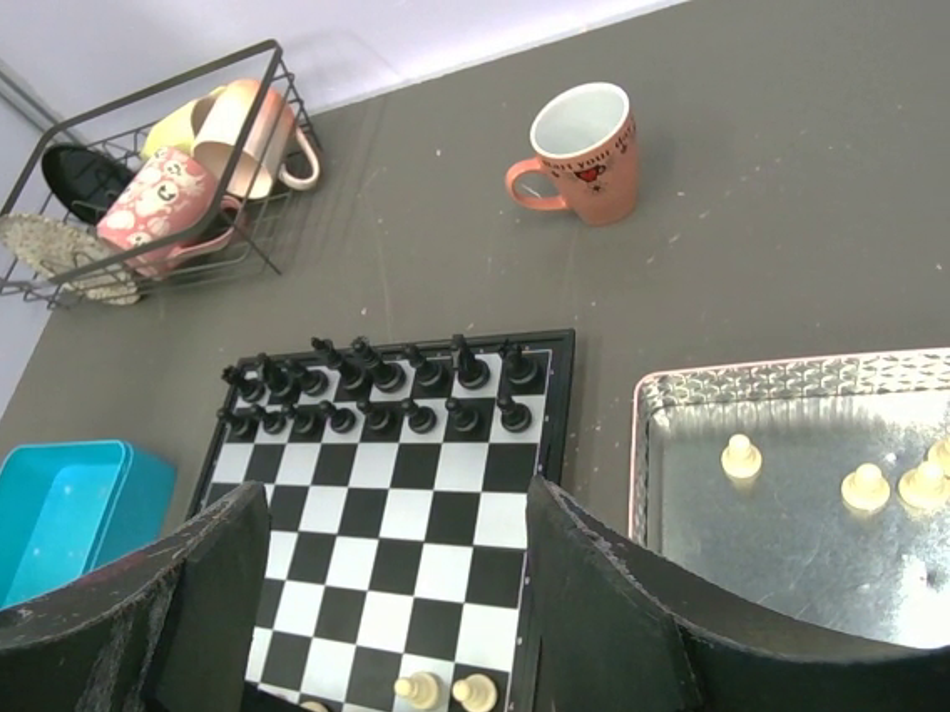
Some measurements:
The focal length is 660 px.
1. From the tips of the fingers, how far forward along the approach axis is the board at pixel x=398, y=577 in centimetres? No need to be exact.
11 centimetres
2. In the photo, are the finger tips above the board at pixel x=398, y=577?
yes
